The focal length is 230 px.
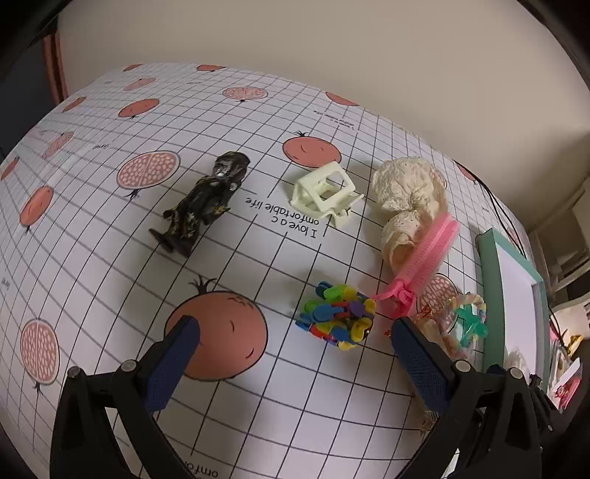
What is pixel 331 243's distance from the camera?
0.627 ft

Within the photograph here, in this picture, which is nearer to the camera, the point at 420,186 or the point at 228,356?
the point at 228,356

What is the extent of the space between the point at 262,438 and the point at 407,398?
116mm

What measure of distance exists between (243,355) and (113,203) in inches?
7.16

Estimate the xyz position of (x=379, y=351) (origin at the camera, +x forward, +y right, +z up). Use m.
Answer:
(0.155, 0.066, -0.076)

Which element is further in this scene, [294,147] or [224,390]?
[294,147]

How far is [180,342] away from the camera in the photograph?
8.3 centimetres

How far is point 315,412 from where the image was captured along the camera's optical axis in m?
0.126

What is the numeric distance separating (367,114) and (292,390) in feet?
1.395

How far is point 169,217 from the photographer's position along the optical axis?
0.161m

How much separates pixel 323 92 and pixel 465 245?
1.174 feet

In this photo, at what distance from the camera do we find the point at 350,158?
25.6 cm

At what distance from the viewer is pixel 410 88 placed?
310 millimetres

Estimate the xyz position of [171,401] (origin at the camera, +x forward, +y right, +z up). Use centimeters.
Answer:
(10.9, -8.0, -9.7)

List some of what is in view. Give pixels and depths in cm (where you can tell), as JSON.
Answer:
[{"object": "green bow", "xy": [467, 321], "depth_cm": 17.2}, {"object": "black figurine", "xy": [205, 201], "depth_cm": 14.9}, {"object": "cream lace scrunchie", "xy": [408, 192]}, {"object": "pink hair roller clip", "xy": [420, 265], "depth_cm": 15.6}, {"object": "multicoloured clip ball", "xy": [337, 317], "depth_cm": 12.4}, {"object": "teal-rimmed white tray", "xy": [490, 291]}]

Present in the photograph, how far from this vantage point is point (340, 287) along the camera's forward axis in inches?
5.35

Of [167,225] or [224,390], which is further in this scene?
[167,225]

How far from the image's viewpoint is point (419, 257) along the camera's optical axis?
0.519 ft
